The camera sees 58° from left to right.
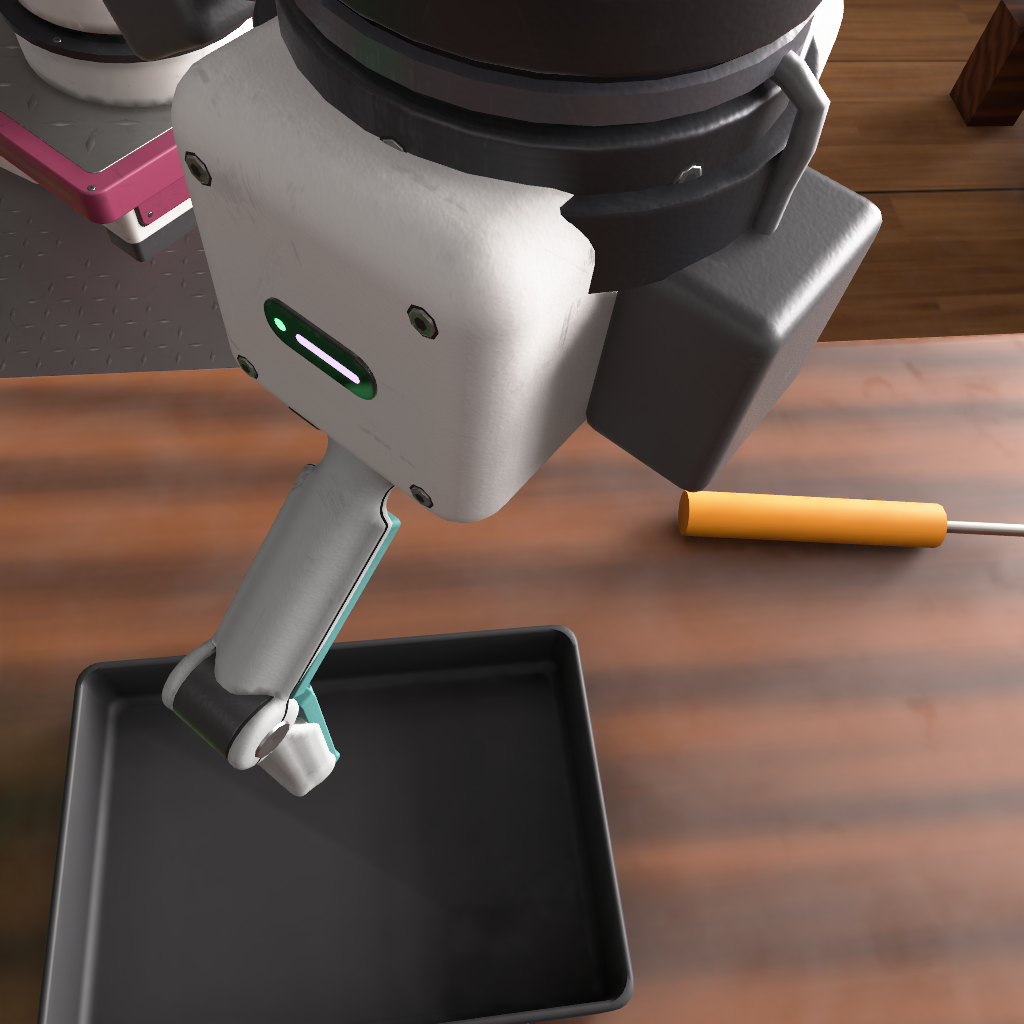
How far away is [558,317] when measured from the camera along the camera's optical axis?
104 millimetres

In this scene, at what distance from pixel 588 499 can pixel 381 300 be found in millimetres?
325

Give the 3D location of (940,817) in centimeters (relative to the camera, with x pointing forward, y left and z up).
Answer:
(36.2, -16.7, -11.9)

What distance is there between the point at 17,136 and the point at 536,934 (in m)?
0.560

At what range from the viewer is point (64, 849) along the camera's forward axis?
0.981 ft

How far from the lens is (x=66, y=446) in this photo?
41.4 centimetres

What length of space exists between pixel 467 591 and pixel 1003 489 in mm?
262

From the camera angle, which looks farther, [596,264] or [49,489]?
[49,489]

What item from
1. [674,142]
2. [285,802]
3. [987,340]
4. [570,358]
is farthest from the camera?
[987,340]

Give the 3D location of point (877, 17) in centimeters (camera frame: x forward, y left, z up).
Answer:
(201.7, -79.4, 107.4)

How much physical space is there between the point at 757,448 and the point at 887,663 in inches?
4.53

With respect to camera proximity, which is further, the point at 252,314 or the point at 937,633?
the point at 937,633

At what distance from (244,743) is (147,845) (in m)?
0.211

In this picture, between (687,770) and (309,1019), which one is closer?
(309,1019)

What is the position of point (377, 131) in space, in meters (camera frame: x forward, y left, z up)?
(0.098, 0.014, 0.040)

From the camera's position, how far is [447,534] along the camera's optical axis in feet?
1.335

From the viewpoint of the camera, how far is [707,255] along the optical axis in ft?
0.365

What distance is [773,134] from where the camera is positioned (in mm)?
107

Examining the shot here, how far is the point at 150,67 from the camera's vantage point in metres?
0.581

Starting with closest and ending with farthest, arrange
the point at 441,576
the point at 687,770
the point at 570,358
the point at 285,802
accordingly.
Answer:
the point at 570,358, the point at 285,802, the point at 687,770, the point at 441,576

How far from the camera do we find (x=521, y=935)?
12.79 inches

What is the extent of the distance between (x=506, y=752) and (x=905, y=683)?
17.1 centimetres

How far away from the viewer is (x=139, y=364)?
110.3cm
